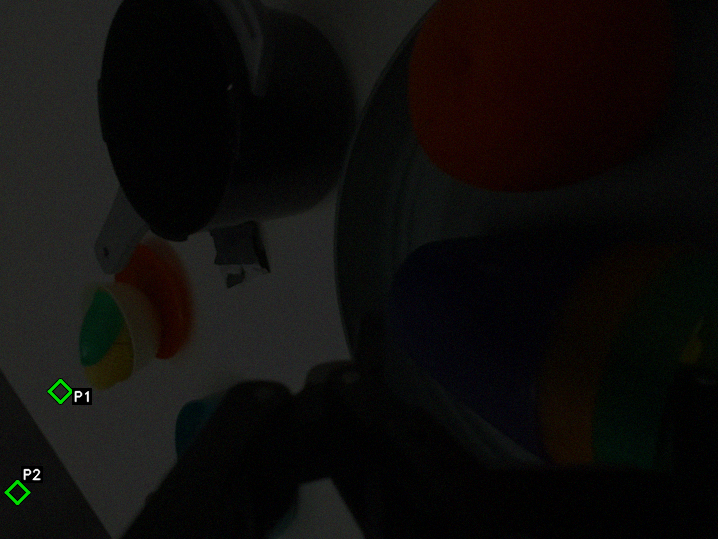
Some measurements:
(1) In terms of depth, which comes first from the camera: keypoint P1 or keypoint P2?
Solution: Keypoint P1
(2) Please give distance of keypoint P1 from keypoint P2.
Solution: 24.6 in
